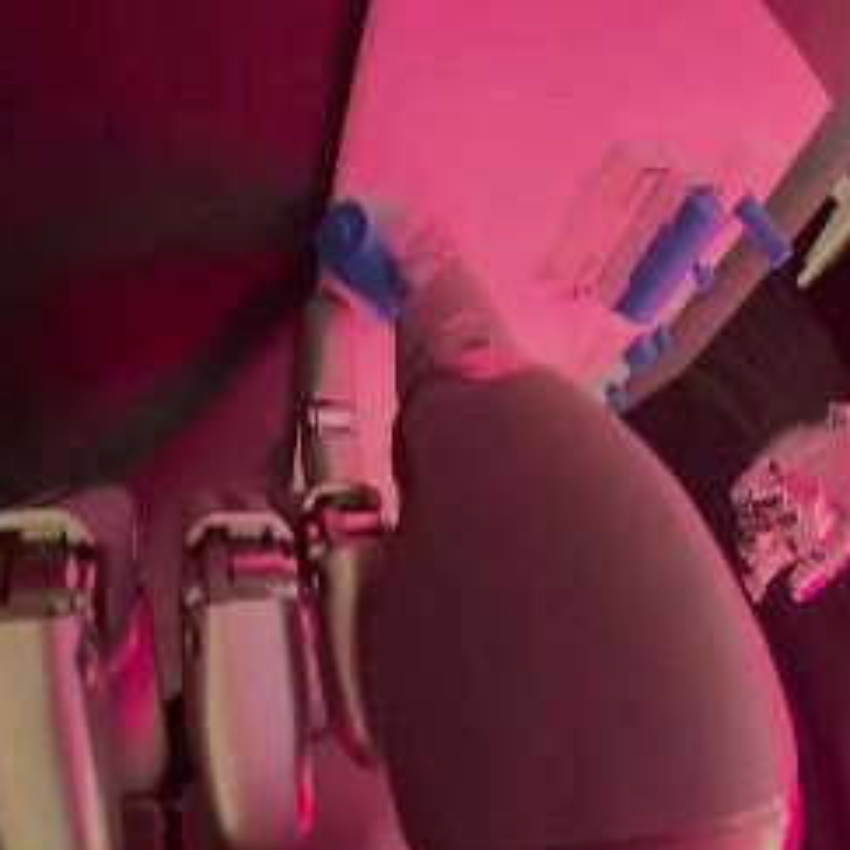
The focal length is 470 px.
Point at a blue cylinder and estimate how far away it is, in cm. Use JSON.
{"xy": [697, 218], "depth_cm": 17.0}
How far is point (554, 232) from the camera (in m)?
0.174
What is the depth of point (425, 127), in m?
0.106
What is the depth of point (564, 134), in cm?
13.4
